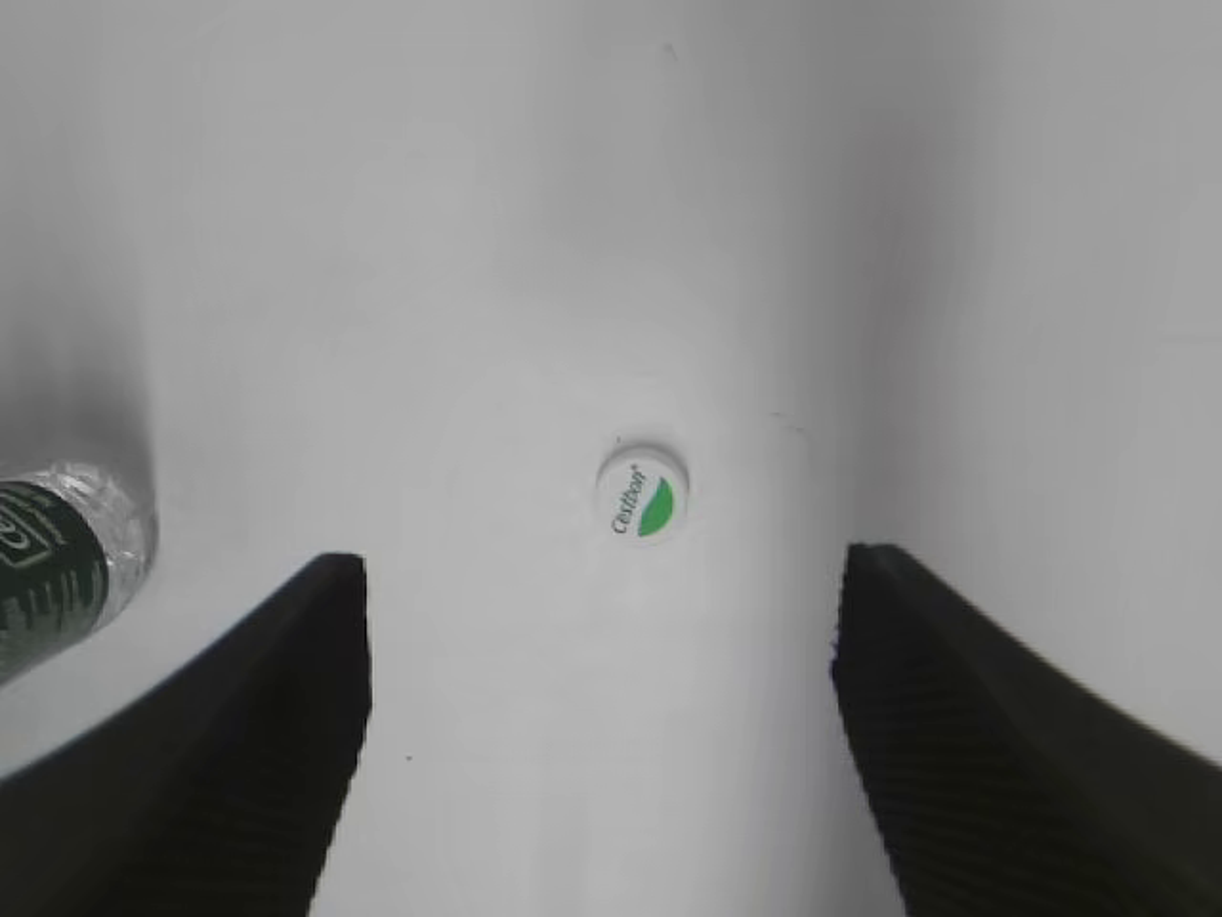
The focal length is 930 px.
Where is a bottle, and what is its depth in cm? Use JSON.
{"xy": [79, 535], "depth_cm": 29.5}
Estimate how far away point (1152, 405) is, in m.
0.298
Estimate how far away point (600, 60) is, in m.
0.290
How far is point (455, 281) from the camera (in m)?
0.307
